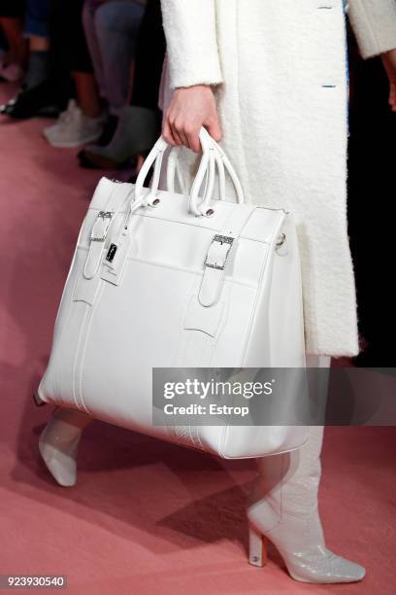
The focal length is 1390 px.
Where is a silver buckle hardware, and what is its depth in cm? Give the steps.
Location: (218, 252)
Edge pixels: (212, 267), (226, 235)
Apparent size = sqrt((226 - 212)^2 + (267 - 235)^2) = 35 px
Real size: about 5.6 cm
Distance from the camera = focal length * real size / apparent size = 1390 * 5.6 / 35 = 222.4 cm
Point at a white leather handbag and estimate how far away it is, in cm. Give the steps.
Location: (176, 300)
Edge pixels: (141, 432), (219, 149)
Apparent size = sqrt((219 - 141)^2 + (432 - 149)^2) = 294 px
Real size: about 48.3 cm
Distance from the camera = focal length * real size / apparent size = 1390 * 48.3 / 294 = 228.4 cm
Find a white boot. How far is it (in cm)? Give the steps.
Location: (294, 517)
Edge pixels: (279, 455), (313, 581)
Apparent size = sqrt((313 - 279)^2 + (581 - 455)^2) = 131 px
Real size: about 23.6 cm
Distance from the camera = focal length * real size / apparent size = 1390 * 23.6 / 131 = 250.4 cm
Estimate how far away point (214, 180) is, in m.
2.33
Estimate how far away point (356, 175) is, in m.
3.15
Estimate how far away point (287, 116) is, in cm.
226.0
